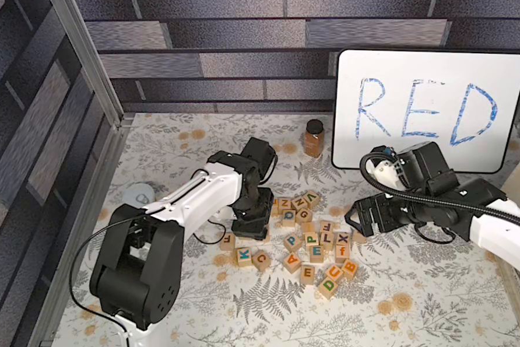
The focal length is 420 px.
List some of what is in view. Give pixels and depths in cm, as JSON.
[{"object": "wooden block letter D", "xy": [327, 287], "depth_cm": 88.2}, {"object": "white dry-erase board", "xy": [468, 102], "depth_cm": 96.6}, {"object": "wooden block letter G", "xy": [261, 259], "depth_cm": 92.1}, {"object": "brown spice jar", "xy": [315, 137], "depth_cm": 107.9}]
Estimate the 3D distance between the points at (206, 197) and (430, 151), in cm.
34.2
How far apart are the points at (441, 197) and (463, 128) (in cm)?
44.2
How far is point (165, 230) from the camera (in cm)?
50.6
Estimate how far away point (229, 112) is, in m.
1.269
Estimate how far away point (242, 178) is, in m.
0.682
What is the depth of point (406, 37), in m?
1.094
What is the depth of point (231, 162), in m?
0.695
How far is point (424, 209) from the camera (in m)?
0.668
